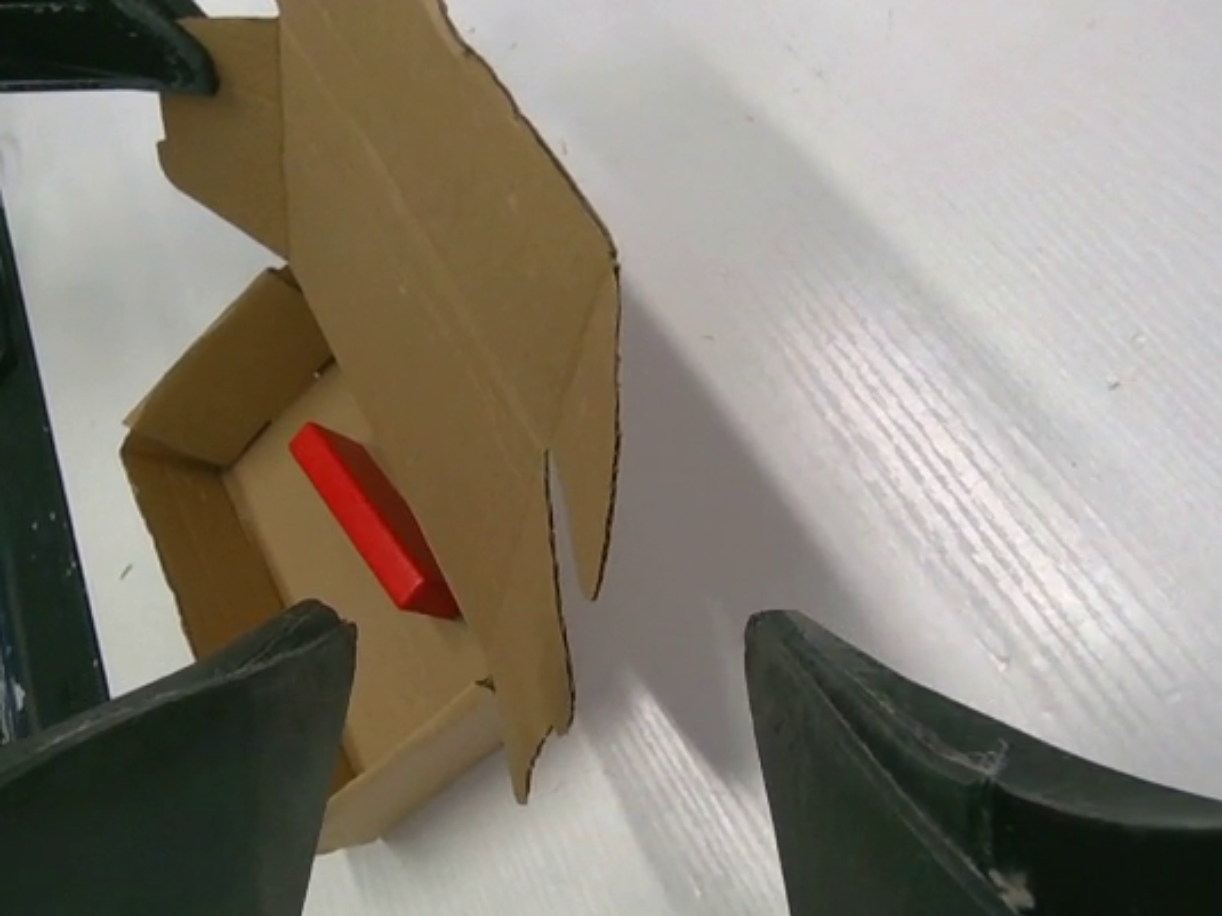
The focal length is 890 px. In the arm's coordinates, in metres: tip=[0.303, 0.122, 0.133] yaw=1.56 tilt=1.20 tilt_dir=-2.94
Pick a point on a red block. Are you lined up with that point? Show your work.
Red block: pixel (346, 473)
Spot straight below the gripper: (769, 683)
Error right in the image ≈ -0.137 m
Error up in the image ≈ 0.076 m
Image right, in the arm's axes = (cos(yaw), sin(yaw)) = (cos(1.56), sin(1.56)) = (0.011, 1.000)
Image up, in the arm's axes = (-sin(yaw), cos(yaw)) = (-1.000, 0.011)
Move = error right × image right + error up × image up = -0.137 × (0.011, 1.000) + 0.076 × (-1.000, 0.011) = (-0.078, -0.136) m
Goal = tip + move = (0.303, 0.122) + (-0.078, -0.136) = (0.225, -0.014) m
Length of the move = √((-0.078)² + (-0.136)²) = 0.157 m
Lined up (within 0.02 m)? 0.157 ≥ 0.02, so no
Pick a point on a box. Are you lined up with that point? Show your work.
Box: pixel (437, 325)
Spot straight below the gripper: (769, 683)
Error right in the image ≈ -0.041 m
Error up in the image ≈ 0.075 m
Image right, in the arm's axes = (cos(yaw), sin(yaw)) = (cos(1.56), sin(1.56)) = (0.011, 1.000)
Image up, in the arm's axes = (-sin(yaw), cos(yaw)) = (-1.000, 0.011)
Move = error right × image right + error up × image up = -0.041 × (0.011, 1.000) + 0.075 × (-1.000, 0.011) = (-0.075, -0.040) m
Goal = tip + move = (0.303, 0.122) + (-0.075, -0.040) = (0.228, 0.082) m
Length of the move = √((-0.075)² + (-0.040)²) = 0.085 m
Lined up (within 0.02 m)? 0.085 ≥ 0.02, so no
